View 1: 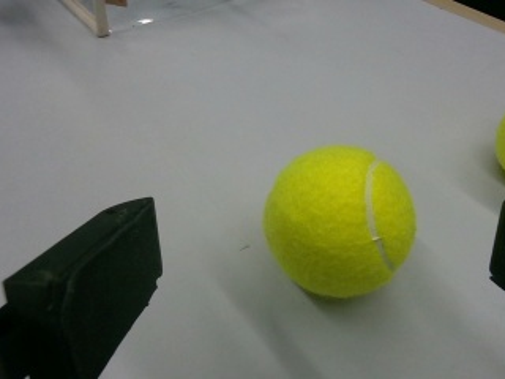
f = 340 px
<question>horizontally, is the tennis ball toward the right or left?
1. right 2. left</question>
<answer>1.</answer>
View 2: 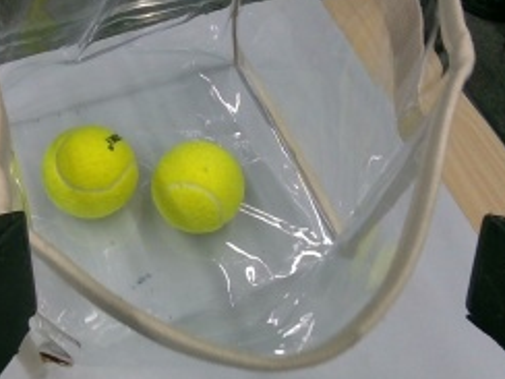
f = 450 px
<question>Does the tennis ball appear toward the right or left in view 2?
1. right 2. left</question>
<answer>2.</answer>
